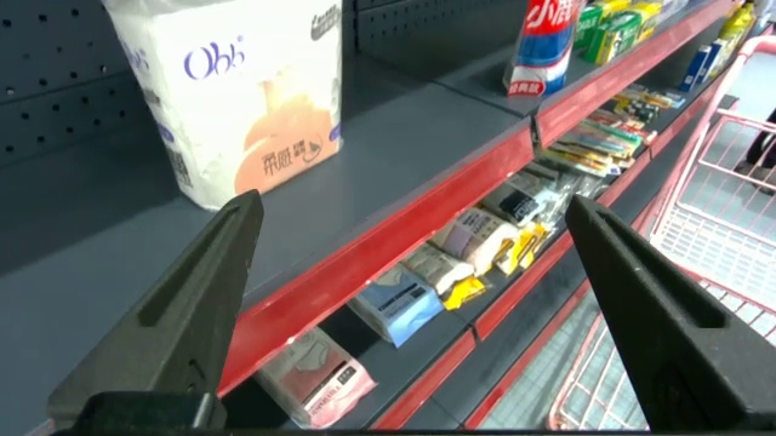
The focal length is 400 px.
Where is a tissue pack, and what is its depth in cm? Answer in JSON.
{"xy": [235, 59], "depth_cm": 27.2}
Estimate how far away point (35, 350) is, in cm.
26.4
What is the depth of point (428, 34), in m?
0.679
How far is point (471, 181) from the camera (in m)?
0.405
